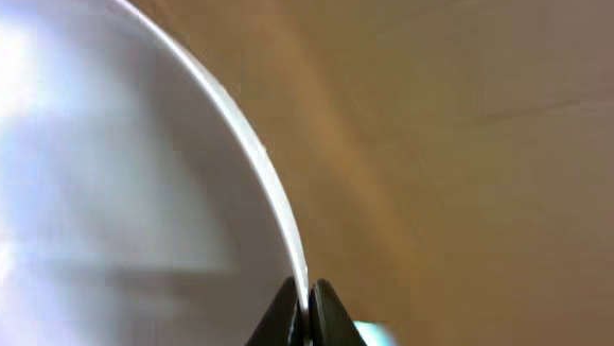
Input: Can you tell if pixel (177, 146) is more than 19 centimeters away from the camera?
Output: No
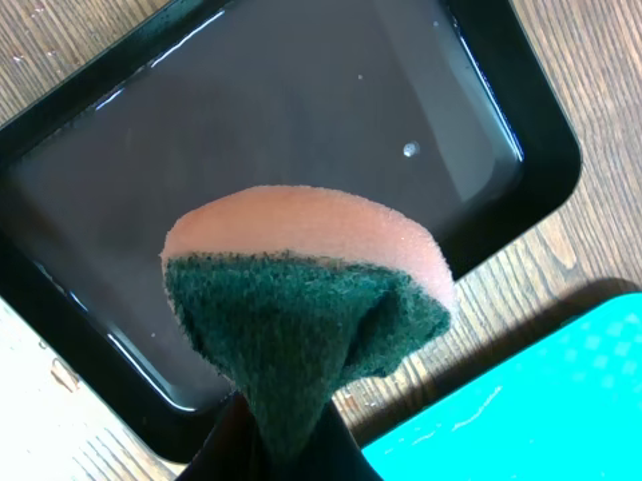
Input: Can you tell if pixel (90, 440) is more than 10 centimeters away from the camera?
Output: Yes
